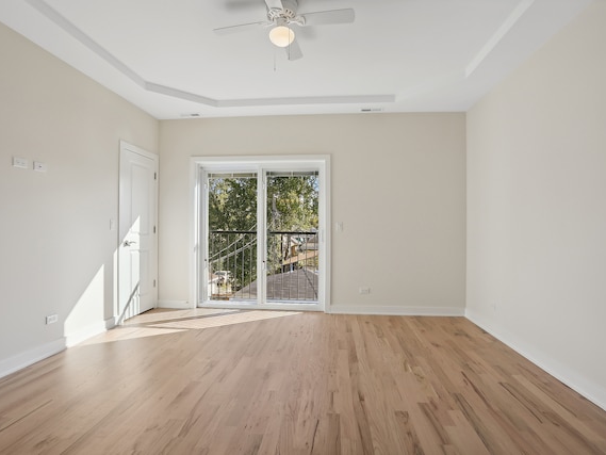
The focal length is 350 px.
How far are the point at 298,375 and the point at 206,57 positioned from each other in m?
3.05

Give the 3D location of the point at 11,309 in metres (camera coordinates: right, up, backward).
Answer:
(-2.34, -0.66, -2.80)

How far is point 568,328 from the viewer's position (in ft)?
8.94

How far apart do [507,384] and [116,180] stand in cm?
440

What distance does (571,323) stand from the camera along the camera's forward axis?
2.69m

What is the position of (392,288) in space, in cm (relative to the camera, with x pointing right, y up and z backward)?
(121, -83, -484)

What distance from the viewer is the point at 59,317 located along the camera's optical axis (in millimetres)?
3289

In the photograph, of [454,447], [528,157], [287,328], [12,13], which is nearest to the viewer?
[454,447]

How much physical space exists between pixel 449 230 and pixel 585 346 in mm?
2399

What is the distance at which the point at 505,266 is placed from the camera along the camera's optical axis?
12.2ft

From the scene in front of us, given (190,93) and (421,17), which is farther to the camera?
(190,93)

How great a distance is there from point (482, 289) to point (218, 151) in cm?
391

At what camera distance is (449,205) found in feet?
15.8

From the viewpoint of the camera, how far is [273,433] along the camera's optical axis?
1.99 metres

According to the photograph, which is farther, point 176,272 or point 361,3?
point 176,272

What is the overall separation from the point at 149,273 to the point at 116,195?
49.6 inches

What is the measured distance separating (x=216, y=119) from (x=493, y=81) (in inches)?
138

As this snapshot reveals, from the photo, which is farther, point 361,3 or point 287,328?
point 287,328

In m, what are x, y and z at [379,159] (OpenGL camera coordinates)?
(1.05, 0.94, -4.87)

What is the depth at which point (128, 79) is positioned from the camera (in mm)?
3734

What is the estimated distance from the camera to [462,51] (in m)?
3.37

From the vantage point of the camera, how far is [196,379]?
2.69 m

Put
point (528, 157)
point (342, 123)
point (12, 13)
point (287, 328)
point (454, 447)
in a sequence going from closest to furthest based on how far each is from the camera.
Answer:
point (454, 447), point (12, 13), point (528, 157), point (287, 328), point (342, 123)
